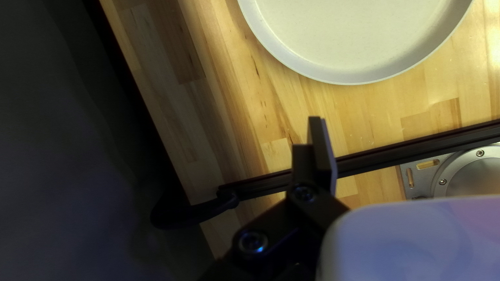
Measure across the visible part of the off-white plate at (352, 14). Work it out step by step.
Real span ~ 22.3 cm
Edges: (245, 18), (461, 18)
Span in the image = 461 - 245 = 216 px
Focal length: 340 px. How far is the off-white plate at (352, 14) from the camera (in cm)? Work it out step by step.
Depth = focal length * real span / span in the image = 340 * 22.3 / 216 = 35.1 cm
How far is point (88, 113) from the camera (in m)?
0.457
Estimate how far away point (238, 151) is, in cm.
42.9
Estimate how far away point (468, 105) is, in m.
0.397
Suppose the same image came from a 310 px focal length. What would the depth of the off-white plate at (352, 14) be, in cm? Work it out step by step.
Depth = focal length * real span / span in the image = 310 * 22.3 / 216 = 32.0 cm
